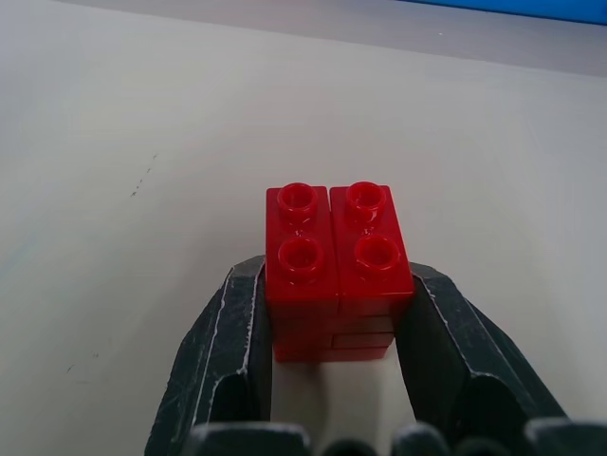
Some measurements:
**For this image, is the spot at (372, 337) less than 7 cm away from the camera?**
No

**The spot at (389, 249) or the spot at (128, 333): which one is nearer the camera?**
spot at (389, 249)

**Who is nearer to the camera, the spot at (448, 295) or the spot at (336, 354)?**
spot at (448, 295)

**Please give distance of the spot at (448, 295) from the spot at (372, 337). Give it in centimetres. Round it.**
3

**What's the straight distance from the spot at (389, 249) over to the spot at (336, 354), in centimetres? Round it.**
4

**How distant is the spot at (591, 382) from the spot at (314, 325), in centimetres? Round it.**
8

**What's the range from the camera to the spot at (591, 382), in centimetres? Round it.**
10

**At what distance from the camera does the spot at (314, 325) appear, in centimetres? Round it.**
8

